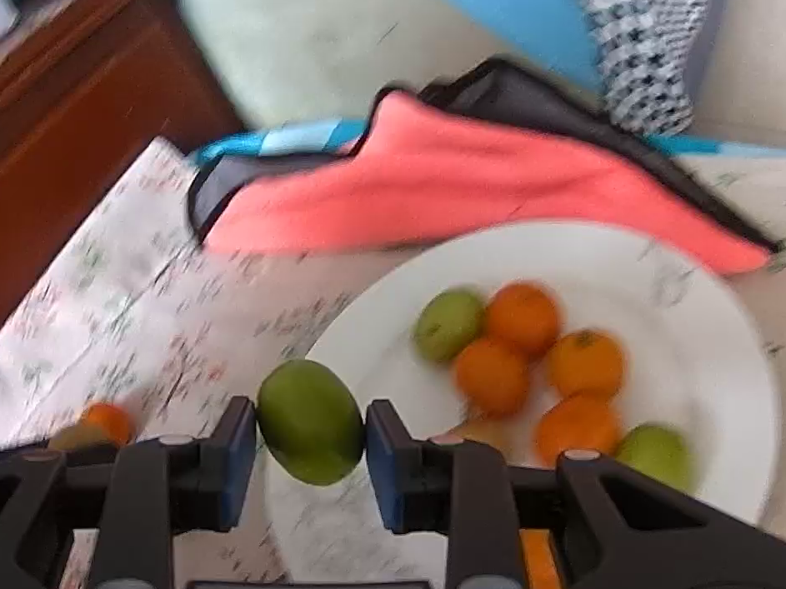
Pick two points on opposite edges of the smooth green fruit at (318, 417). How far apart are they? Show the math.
Physical size ≈ 2.2 cm
Edge pixels: (269, 450), (352, 395)
Size in the image = √((352 − 269)² + (450 − 395)²) = 100 px
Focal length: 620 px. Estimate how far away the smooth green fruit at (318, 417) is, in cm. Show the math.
Depth = focal length × physical size ÷ size in the image = 620 × 2.2 ÷ 100 = 13.6 cm
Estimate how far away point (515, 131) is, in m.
0.298
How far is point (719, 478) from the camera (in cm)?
16.5
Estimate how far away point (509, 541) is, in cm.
6.7
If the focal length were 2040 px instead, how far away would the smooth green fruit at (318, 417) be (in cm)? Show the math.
Depth = focal length × physical size ÷ size in the image = 2040 × 2.2 ÷ 100 = 44.9 cm
